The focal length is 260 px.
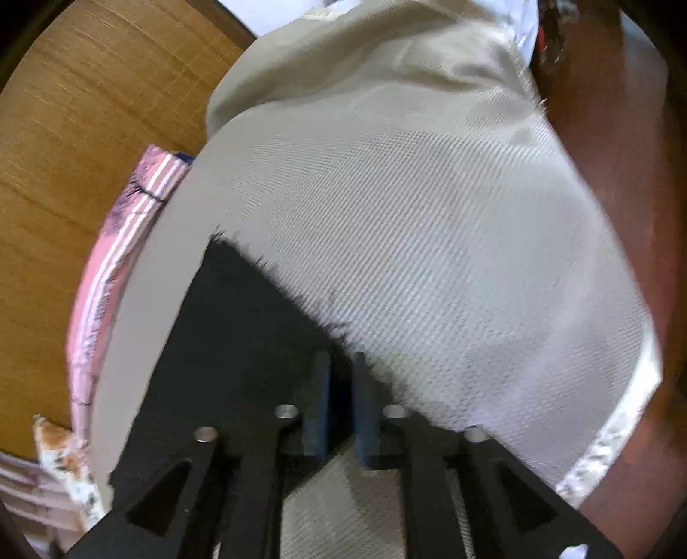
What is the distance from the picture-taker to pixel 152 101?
351mm

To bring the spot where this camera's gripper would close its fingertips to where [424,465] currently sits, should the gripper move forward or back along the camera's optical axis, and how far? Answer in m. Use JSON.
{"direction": "back", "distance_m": 0.080}

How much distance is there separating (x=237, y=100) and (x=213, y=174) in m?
0.23

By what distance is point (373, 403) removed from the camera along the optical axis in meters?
0.08

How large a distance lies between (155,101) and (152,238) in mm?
331

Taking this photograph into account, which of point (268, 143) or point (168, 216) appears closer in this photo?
point (268, 143)

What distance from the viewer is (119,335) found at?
34.8cm

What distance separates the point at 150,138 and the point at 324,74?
0.41m

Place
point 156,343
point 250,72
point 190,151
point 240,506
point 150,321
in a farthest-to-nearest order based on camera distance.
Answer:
point 190,151 > point 250,72 > point 150,321 > point 156,343 > point 240,506

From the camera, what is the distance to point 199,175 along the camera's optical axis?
1.105ft

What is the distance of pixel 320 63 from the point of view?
313 millimetres

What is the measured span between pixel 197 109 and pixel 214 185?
37.2 centimetres

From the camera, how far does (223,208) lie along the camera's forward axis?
0.738ft

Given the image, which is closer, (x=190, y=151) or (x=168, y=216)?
(x=168, y=216)

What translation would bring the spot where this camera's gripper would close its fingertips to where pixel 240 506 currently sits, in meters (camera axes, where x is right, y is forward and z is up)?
(-0.022, -0.092, -0.008)

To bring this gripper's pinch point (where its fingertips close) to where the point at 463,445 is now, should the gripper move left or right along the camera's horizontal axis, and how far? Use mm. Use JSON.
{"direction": "right", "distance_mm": 31}

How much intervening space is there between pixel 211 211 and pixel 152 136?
428 mm

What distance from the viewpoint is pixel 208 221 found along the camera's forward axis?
0.774ft

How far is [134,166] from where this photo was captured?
1.373 ft

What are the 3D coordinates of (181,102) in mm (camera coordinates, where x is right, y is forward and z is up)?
(-359, 395, 420)

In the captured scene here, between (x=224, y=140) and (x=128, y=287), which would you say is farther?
(x=128, y=287)

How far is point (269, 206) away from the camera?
0.18 meters

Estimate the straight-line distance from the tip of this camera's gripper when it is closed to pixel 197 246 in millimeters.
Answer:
190

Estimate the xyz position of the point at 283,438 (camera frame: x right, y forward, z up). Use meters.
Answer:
(-0.016, 0.064, -0.041)

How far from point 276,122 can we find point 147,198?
301 millimetres

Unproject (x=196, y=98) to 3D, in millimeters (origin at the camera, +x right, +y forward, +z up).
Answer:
(-326, 410, 431)

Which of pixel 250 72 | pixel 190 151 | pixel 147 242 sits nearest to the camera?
pixel 250 72
